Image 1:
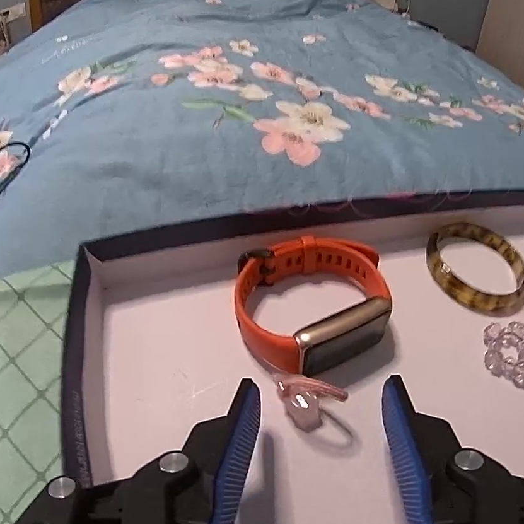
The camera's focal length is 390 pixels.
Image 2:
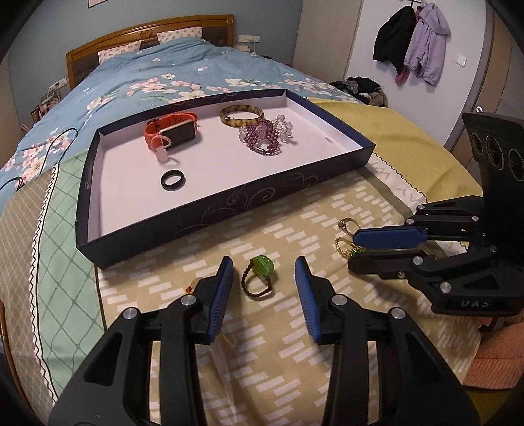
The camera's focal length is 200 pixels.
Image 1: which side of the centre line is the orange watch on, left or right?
Right

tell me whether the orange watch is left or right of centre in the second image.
Left

